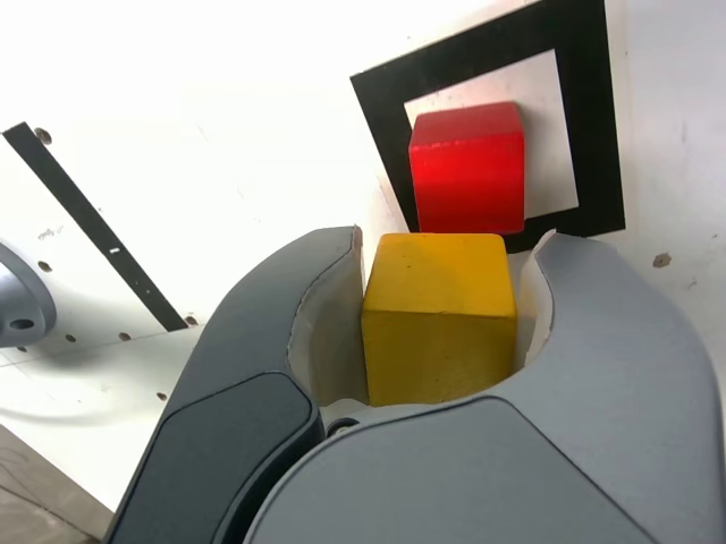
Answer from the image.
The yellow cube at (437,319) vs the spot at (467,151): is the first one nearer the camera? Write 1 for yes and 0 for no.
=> 1
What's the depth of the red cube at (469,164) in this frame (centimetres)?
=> Roughly 15.9 cm.
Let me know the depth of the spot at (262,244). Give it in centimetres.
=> Roughly 24.9 cm.
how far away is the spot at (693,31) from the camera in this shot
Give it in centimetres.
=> Roughly 15.8 cm.
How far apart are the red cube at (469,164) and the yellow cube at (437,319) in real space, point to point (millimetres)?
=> Roughly 74 mm.
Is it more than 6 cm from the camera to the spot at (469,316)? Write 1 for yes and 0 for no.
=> 1
